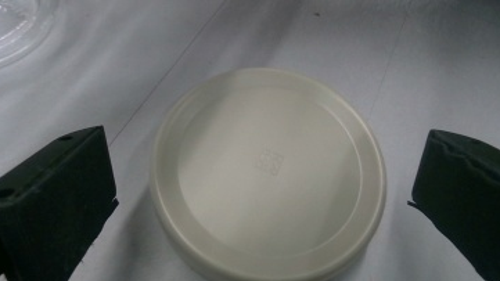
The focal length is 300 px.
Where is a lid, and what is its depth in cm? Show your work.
Position in the image: (268, 177)
Endpoints: (151, 182), (384, 182)
Size in the image = 384 - 151 = 233 px
Actual size: about 8.0 cm
Depth = focal length * actual size / size in the image = 300 * 8.0 / 233 = 10.3 cm
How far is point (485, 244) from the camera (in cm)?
6.8
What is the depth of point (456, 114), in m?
0.148
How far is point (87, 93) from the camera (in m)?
0.133
